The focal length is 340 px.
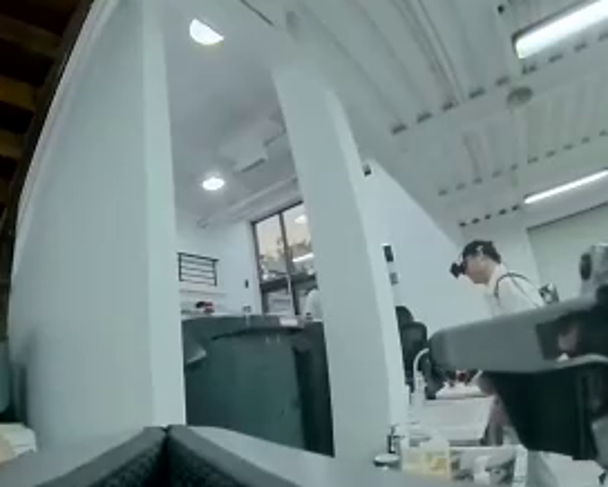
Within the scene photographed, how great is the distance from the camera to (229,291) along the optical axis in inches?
266.93

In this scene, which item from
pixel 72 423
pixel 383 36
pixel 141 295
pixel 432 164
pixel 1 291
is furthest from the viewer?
pixel 432 164

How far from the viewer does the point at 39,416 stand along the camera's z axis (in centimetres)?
106.1

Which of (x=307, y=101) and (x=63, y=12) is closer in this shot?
(x=63, y=12)

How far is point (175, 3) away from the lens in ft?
4.10

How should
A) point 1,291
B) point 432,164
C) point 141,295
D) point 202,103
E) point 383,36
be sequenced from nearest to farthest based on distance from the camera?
point 141,295
point 1,291
point 383,36
point 432,164
point 202,103

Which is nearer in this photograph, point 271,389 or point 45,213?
point 271,389

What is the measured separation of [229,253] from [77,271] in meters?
6.19

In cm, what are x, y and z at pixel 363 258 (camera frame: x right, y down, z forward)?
(23.2, 5.5, 139.2)

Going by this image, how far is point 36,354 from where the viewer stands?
1.17 meters

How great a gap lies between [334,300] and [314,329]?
251 millimetres

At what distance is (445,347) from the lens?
0.22 m

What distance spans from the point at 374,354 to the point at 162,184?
3.177ft

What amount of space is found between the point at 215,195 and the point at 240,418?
21.450 ft

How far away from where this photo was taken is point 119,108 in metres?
1.00

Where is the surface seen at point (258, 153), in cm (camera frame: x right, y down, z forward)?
(-82.6, -176.6, 654.8)

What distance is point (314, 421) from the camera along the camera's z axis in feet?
4.50

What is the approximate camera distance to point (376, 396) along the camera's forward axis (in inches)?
49.05

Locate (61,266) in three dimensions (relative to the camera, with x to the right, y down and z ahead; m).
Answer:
(-0.958, 0.086, 1.110)

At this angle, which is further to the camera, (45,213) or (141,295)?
(45,213)

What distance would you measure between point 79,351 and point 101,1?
163.8cm

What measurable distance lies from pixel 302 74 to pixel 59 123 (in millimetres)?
1338

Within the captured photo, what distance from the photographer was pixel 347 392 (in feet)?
4.29
